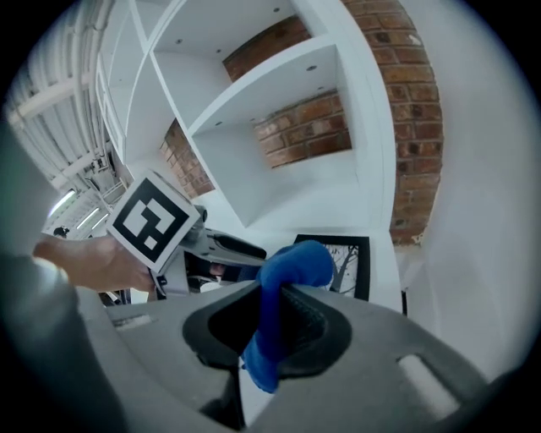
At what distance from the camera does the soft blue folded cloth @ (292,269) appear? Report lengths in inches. 4.1 inches
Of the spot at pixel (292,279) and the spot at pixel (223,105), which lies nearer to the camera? the spot at pixel (292,279)
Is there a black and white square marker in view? Yes, on the left side.
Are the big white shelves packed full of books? No, the shelves look empty.
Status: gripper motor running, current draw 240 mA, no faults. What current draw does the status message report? The reported current draw is 240 mA.
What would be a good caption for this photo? A gripper holds a soft item in front of white shelves set against a brick wall.
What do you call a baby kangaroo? A joey.
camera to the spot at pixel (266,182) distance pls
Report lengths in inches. 15.5 inches
